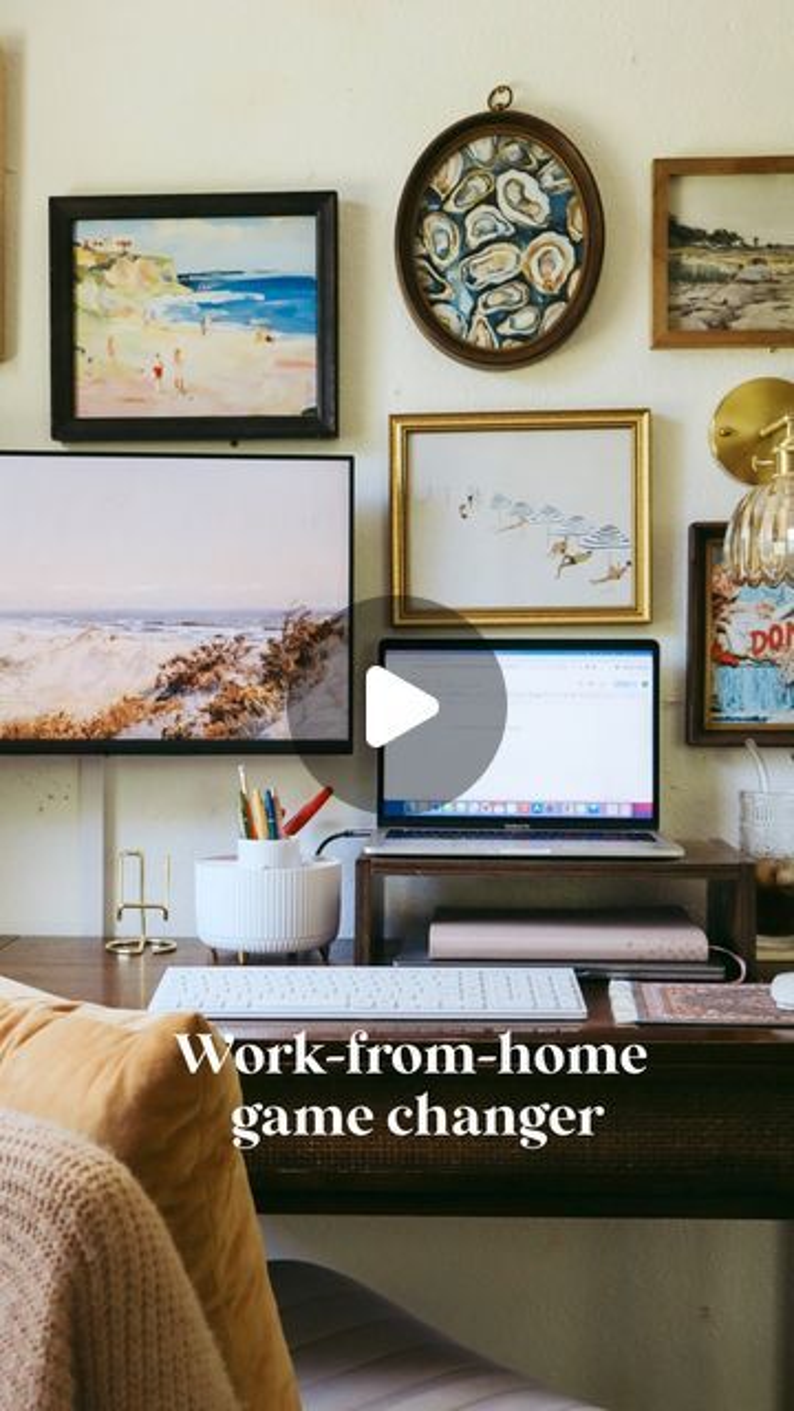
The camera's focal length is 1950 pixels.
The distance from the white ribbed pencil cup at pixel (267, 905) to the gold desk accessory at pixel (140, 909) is 0.2 metres.
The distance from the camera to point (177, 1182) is 1.3 metres.
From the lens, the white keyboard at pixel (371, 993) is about 1.9 metres away.
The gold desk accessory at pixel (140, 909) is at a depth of 2.2 metres.
